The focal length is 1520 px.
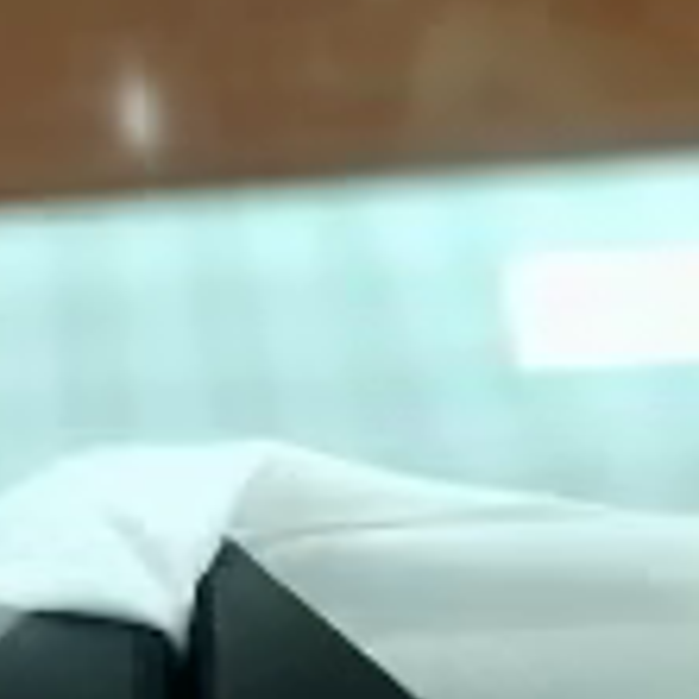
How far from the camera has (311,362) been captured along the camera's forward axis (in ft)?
2.77

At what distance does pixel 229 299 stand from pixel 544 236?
0.19 metres

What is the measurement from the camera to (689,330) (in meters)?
0.88

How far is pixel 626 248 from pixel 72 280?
32.6cm

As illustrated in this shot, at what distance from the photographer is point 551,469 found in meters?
0.81

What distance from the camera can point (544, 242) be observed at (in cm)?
91.3

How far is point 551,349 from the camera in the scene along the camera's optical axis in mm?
861

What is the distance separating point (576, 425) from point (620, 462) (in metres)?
0.03

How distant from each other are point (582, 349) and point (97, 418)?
0.896ft

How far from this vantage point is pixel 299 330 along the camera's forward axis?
0.86 meters

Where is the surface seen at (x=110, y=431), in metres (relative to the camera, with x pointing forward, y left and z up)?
(0.802, 0.128, -0.044)

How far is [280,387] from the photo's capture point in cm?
82.9

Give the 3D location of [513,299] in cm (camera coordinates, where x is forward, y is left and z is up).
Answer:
(88.2, -9.3, 2.9)

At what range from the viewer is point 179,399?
819mm

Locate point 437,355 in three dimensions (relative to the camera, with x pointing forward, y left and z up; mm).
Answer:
(852, -49, -4)

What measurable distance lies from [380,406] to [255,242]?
139mm

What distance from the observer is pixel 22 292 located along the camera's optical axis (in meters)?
0.86
